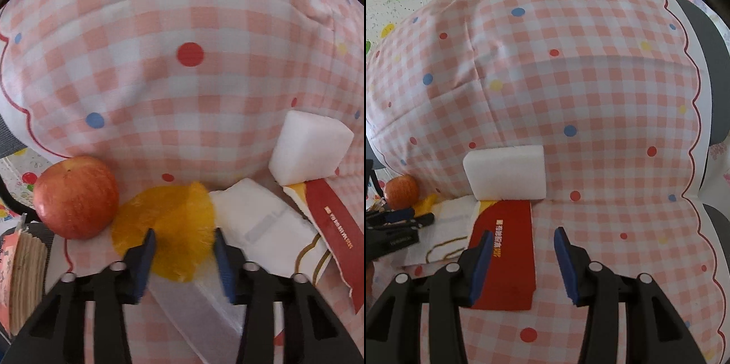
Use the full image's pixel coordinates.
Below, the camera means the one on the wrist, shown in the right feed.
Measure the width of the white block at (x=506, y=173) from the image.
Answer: Roughly 0.071 meters.
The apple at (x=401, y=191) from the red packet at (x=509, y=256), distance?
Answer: About 0.248 meters, straight-line.
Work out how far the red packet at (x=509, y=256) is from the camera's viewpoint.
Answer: 0.176 meters, roughly.
